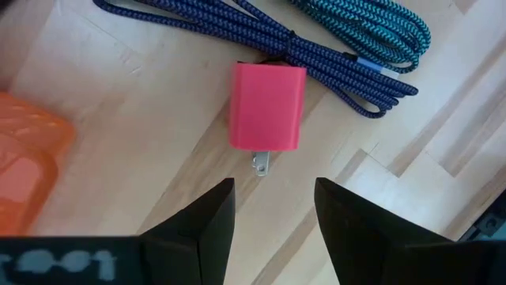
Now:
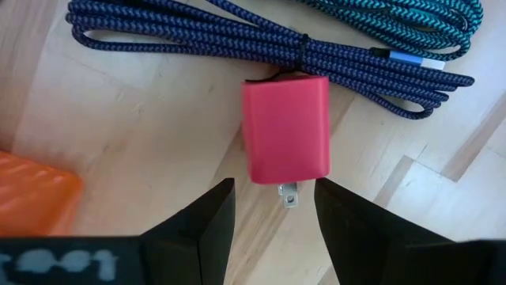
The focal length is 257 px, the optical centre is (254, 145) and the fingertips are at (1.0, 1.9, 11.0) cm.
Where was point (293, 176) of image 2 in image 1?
[267, 147]
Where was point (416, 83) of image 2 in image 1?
[375, 86]
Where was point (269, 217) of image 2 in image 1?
[241, 188]
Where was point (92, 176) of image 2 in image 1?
[85, 128]
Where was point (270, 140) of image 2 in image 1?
[253, 113]
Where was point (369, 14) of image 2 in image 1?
[345, 24]
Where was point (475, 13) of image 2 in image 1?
[424, 38]
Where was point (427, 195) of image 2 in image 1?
[374, 185]
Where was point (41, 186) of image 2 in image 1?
[32, 128]
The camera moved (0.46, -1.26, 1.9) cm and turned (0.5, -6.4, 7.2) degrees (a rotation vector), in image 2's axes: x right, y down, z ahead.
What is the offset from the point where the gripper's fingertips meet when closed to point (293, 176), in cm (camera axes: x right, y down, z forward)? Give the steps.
Same point in image 1: (267, 147)
Lens distortion: small
Without the rotation = (267, 147) rotated by (-0.5, 6.4, -7.2) degrees = (296, 146)
Disparity in y = 146 - 176 = -30 px
Pixels from centre = 146 - 145 = 1 px
Depth = (focal length · move down - pixels from centre · move ahead) / disparity = (257 · (-1.26) - 1 · 1.9) / (-30) = (-323.82 - 1.9) / (-30) = -325.72 / (-30) = 10.9 cm
Right of the camera = (x - centre x) · depth / focal length = (293 - 254) · 10.9 / 257 = 1.7 cm
Down from the camera = (y - centre y) · depth / focal length = (176 - 145) · 10.9 / 257 = 1.3 cm
Offset = (right, down, depth) - fingertips = (1.7, 1.3, 10.9) - (1.0, 1.9, 11.0) = (0.7, -0.6, -0.1) cm
Between the fingers? yes
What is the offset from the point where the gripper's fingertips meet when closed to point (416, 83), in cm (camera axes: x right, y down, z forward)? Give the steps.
Same point in image 1: (375, 86)
Lens distortion: small
Without the rotation = (375, 86) rotated by (-0.5, 6.4, -7.2) degrees = (403, 67)
Disparity in y = 67 - 83 = -16 px
Pixels from centre = 67 - 145 = -78 px
Depth = (focal length · move down - pixels from centre · move ahead) / disparity = (257 · (-1.26) - (-78) · 1.9) / (-16) = (-323.82 - (-148.2)) / (-16) = -175.62 / (-16) = 11.0 cm
Right of the camera = (x - centre x) · depth / focal length = (416 - 254) · 11.0 / 257 = 6.9 cm
Down from the camera = (y - centre y) · depth / focal length = (83 - 145) · 11.0 / 257 = -2.7 cm
Offset = (right, down, depth) - fingertips = (6.9, -2.7, 11.0) - (1.0, 1.9, 11.0) = (5.9, -4.6, 0.0) cm
Between the fingers? no
